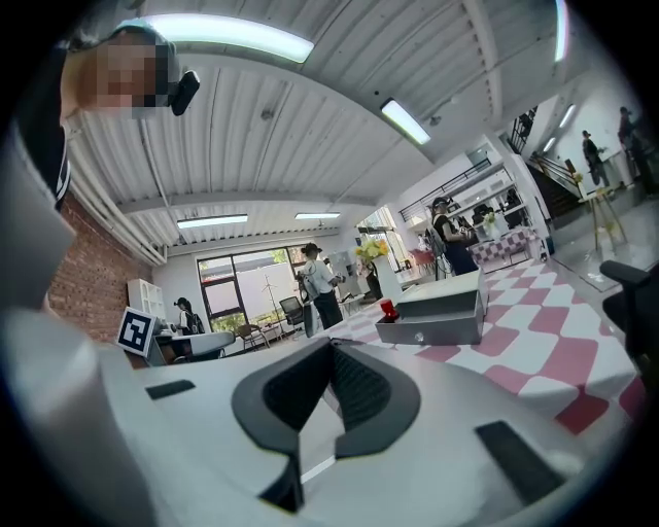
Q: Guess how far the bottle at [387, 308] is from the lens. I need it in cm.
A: 37
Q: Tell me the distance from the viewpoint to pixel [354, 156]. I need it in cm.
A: 251
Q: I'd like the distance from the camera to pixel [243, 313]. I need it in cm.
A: 377
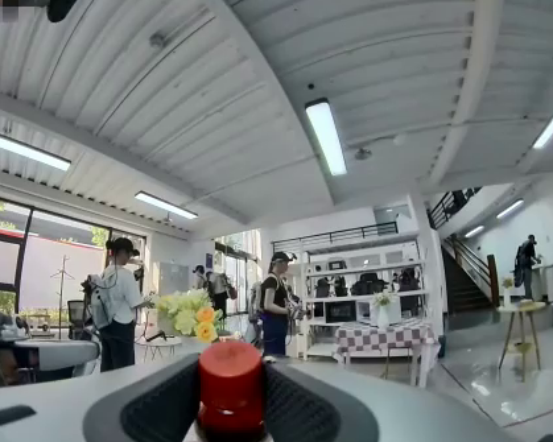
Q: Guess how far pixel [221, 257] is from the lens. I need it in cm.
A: 506
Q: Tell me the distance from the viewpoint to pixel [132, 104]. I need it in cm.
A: 158
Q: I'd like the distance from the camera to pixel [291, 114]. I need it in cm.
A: 189
